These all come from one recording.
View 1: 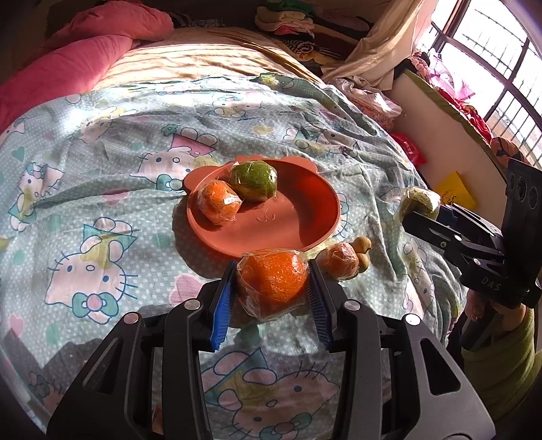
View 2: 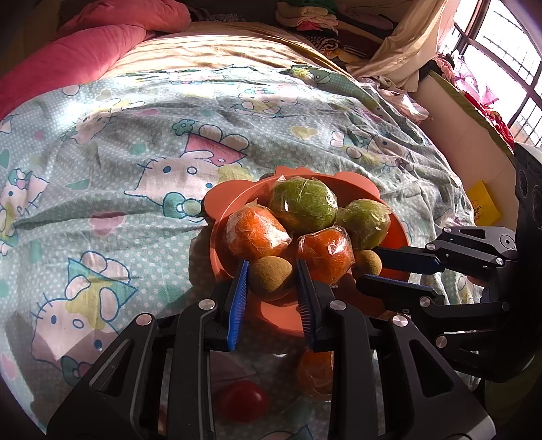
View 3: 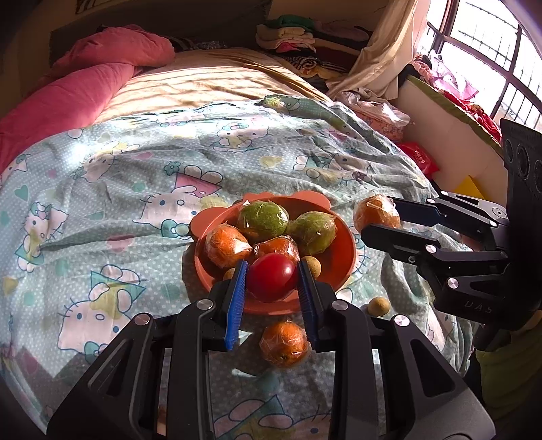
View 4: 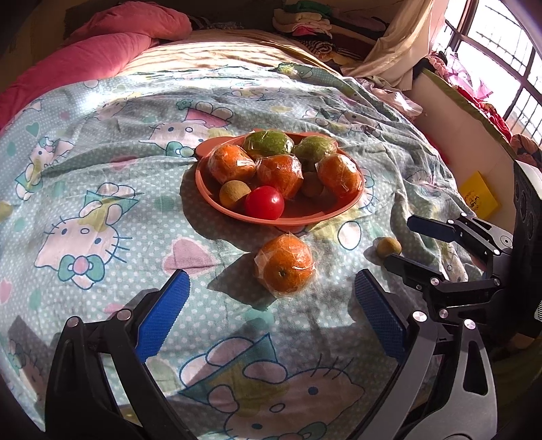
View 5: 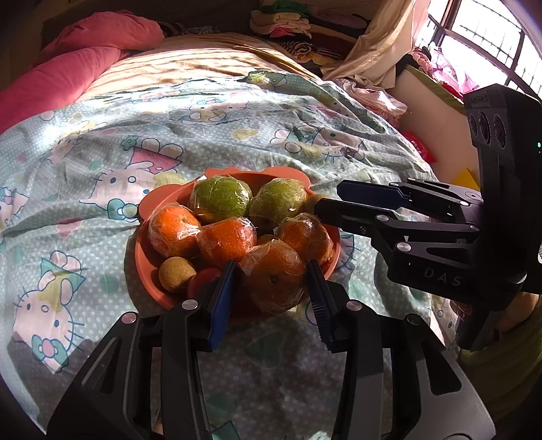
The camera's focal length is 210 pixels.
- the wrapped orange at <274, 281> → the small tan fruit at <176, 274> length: 0.066 metres.
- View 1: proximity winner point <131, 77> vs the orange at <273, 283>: The orange at <273, 283>.
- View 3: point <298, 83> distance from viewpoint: 0.610 metres.
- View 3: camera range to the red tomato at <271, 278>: 0.107 metres.
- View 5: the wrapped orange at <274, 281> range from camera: 0.104 metres.
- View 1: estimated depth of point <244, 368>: 0.136 metres.
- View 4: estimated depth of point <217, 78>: 0.345 metres.
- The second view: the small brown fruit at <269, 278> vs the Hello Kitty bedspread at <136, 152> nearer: The small brown fruit.
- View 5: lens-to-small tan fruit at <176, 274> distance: 0.122 metres.
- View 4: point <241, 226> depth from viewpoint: 0.161 metres.
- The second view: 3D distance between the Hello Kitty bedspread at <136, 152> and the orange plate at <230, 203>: 0.108 metres.
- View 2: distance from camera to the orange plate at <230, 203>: 0.154 metres.
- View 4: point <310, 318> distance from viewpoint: 0.134 metres.
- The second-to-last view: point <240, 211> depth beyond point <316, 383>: 0.056 metres.
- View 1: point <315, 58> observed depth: 1.187 metres.
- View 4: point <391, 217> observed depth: 0.210 metres.
